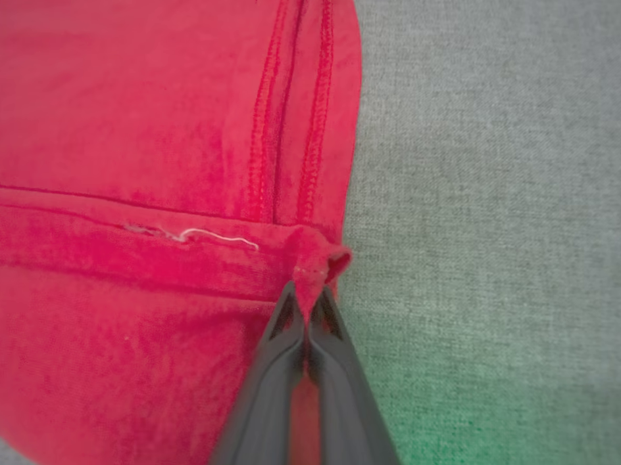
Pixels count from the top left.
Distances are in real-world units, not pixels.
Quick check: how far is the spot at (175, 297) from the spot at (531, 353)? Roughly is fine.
About 4 inches
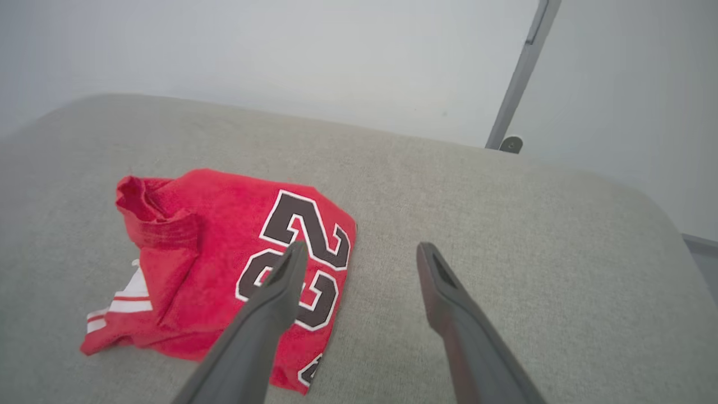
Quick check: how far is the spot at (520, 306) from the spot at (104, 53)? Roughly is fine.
About 40 inches
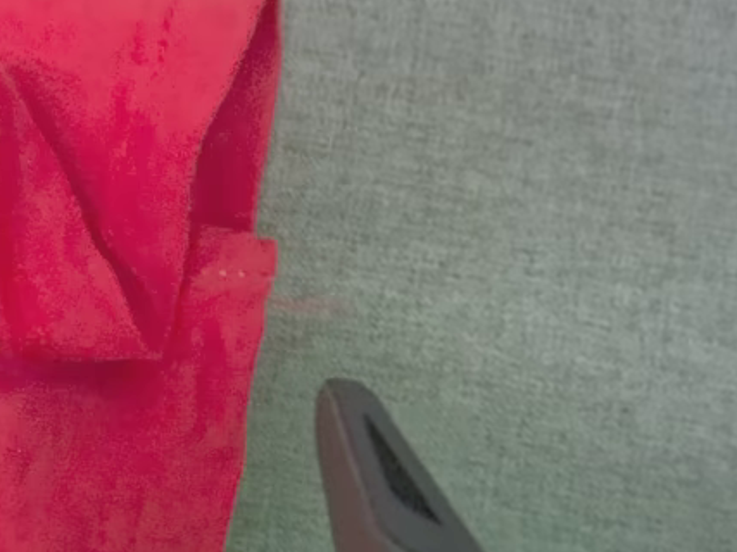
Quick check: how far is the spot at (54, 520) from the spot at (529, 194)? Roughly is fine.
About 4 inches
